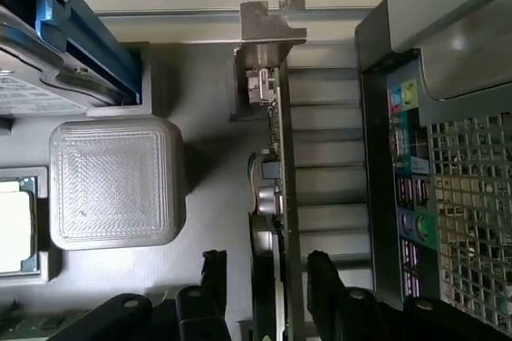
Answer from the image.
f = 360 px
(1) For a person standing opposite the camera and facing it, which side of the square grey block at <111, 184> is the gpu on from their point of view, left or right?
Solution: left
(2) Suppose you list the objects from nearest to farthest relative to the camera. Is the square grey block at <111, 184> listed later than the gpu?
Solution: no
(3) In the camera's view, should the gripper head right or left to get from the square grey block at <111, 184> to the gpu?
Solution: right
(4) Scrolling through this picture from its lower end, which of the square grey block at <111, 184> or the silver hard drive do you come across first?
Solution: the square grey block
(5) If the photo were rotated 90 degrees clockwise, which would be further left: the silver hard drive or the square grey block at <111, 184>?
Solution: the square grey block
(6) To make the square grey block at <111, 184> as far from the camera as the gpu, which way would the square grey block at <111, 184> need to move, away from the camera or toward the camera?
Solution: away from the camera
